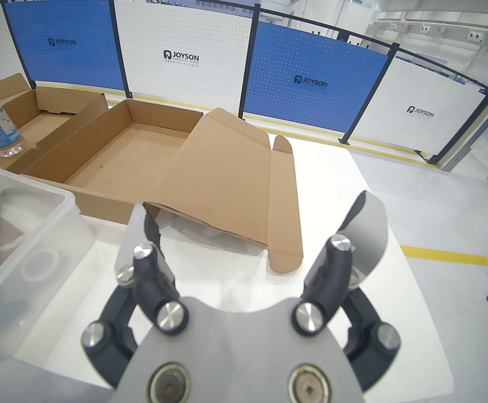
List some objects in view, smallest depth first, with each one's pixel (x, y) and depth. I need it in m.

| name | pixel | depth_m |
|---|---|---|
| open brown cardboard box | [216, 169] | 0.354 |
| white partition panel | [196, 57] | 2.008 |
| blue partition panel | [296, 76] | 2.046 |
| white partition panel | [413, 106] | 2.095 |

